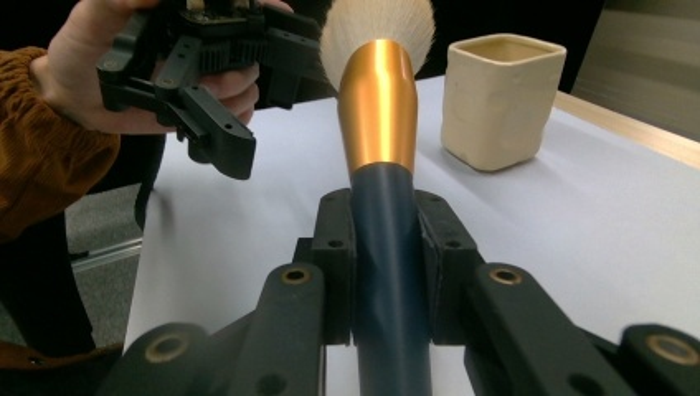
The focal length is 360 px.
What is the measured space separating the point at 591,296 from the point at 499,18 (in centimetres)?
95.7

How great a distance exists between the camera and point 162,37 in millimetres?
180

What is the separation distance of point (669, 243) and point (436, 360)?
20.6 centimetres

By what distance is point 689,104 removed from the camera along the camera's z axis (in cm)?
116.7

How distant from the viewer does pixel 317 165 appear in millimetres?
387

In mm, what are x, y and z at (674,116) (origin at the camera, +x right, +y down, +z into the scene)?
(1103, -276, 1209)

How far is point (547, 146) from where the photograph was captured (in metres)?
0.388

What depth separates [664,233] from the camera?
10.74 inches

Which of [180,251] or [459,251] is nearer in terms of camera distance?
[459,251]

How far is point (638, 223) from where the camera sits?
283 mm

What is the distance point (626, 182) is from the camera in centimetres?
32.7

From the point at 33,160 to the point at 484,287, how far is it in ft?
0.951

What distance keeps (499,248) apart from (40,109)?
32.8 cm

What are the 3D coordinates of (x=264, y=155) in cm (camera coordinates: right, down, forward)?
(-9.7, -4.8, 41.4)

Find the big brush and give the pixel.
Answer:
(375,165)

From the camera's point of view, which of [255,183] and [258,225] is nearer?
[258,225]

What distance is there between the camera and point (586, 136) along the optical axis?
0.400 m

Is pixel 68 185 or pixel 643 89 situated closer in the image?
pixel 68 185
